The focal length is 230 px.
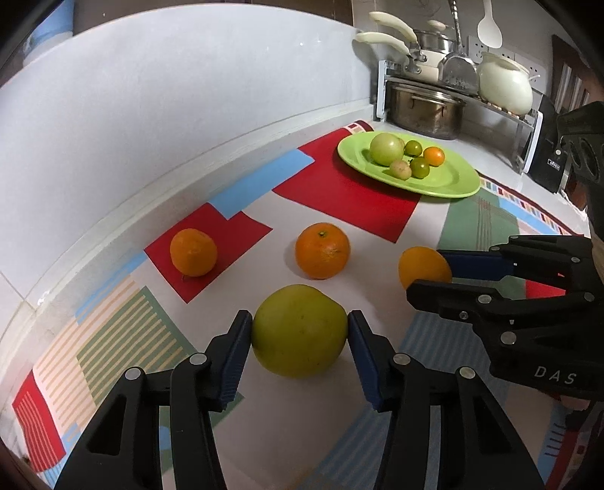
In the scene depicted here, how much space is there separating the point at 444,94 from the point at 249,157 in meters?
0.44

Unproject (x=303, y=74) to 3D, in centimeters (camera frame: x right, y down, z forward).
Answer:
(0.5, -27.9, 27.7)

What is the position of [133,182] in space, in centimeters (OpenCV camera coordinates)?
(-16.1, -7.2, 17.5)

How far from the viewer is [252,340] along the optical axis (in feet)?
0.35

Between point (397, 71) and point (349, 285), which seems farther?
point (397, 71)

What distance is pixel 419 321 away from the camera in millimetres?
144

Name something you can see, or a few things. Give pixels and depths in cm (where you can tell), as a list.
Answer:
- green plate (453,181): 26.4 cm
- white wall (188,112): 18.7 cm
- steel pot (426,109): 37.7 cm
- big yellow-green fruit (299,332): 9.8 cm
- white jar (504,88)

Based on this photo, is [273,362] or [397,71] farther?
[397,71]

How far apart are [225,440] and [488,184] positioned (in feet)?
1.50

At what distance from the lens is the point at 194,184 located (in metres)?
0.22

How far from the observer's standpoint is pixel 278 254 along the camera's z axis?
19.7 centimetres

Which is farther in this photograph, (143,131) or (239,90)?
(239,90)

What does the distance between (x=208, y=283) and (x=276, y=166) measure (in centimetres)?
18.0

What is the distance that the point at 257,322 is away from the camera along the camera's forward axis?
10.7 cm

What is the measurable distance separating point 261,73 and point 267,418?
1.137ft

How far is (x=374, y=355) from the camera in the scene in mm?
79

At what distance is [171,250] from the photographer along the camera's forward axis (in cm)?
16.3

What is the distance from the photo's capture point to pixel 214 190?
24.4 cm
